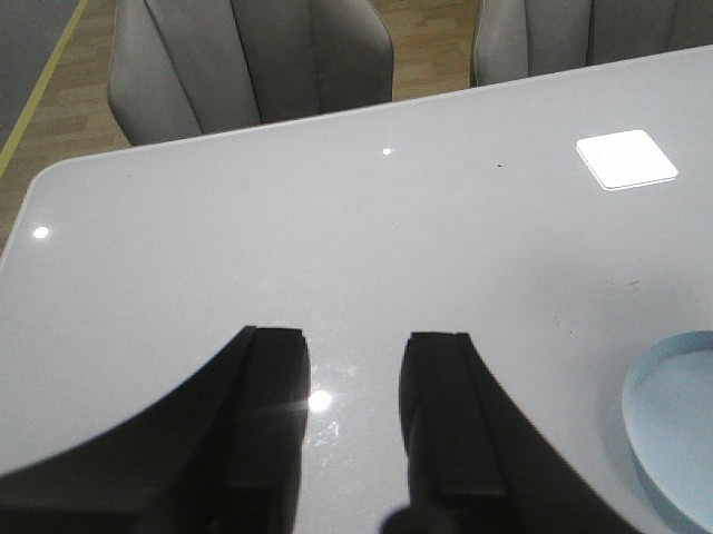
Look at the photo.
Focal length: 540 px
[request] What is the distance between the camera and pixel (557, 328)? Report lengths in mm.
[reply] Around 523 millimetres
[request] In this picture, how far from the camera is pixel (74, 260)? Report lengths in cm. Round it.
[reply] Around 65 centimetres
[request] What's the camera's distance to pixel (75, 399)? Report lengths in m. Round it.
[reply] Around 0.52 metres
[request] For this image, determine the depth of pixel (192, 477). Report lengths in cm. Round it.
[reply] Around 7 centimetres
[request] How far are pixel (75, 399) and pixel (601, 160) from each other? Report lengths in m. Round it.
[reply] Around 0.64 metres
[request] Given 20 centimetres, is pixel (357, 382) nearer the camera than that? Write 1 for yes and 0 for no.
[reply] 0
